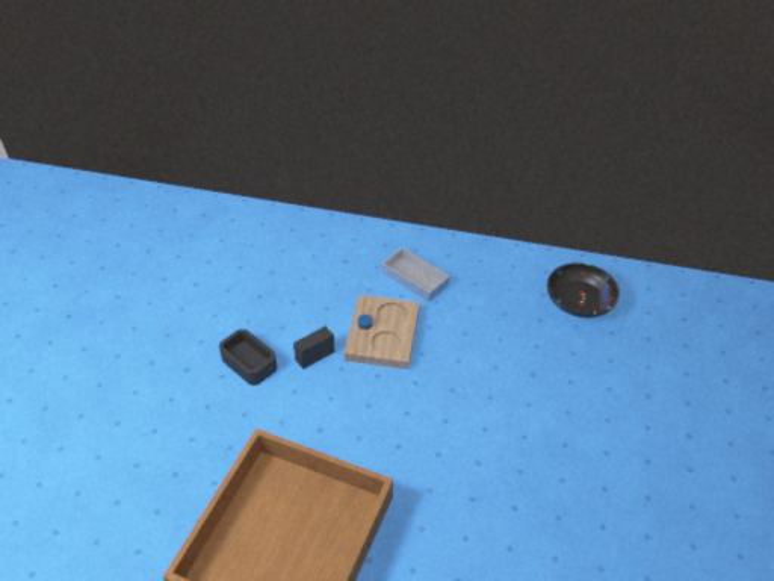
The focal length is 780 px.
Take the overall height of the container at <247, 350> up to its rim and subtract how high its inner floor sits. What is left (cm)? ~2.0 cm
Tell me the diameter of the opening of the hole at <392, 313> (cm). ~4.3 cm
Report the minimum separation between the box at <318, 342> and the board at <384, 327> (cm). ~1.4 cm
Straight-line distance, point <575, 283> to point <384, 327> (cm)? ~28.8 cm
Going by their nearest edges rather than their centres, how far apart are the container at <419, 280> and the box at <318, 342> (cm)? ~14.8 cm
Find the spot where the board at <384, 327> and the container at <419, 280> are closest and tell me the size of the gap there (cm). ~2.0 cm
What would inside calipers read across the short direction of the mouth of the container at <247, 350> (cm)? ~3.5 cm
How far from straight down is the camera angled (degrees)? ~44 deg
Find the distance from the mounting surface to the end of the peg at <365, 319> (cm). ~1.0 cm
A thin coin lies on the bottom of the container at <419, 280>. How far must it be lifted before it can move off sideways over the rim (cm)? ~1.7 cm
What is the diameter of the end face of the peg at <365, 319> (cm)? ~2.0 cm
